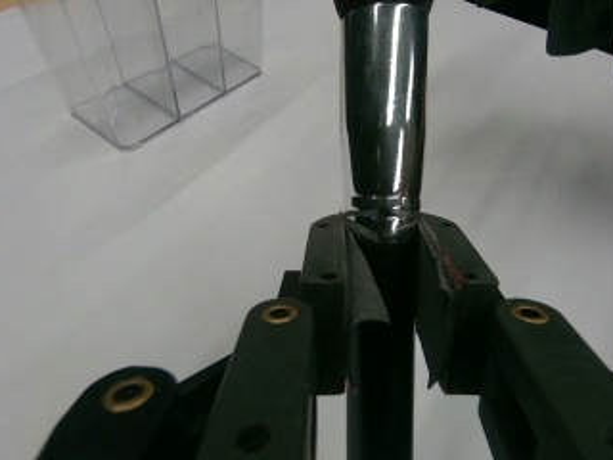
Need to know if the chrome ferrule at x=385, y=115 is further from the camera than point x=104, y=52. Answer yes or no. -> No.
Depth-wise, which is further back, point x=113, y=25 or point x=487, y=188? Tell me briefly. -> Point x=487, y=188 is deeper.
How far does point x=73, y=23 lie from the point of view of this shot, in m? Tell me briefly. -> The camera is 0.205 m from point x=73, y=23.
Which is closest to the camera between point x=458, y=173 and point x=384, y=45? Tell me briefly. -> Point x=384, y=45 is nearer.
Can you tell how far point x=211, y=234 is from the camera, in m? Tell me briefly. -> That's 0.232 m.
How long would a straight line from the chrome ferrule at x=385, y=115 to point x=73, y=23 be, in m? Tell me briefly. -> Best guess: 0.192 m.
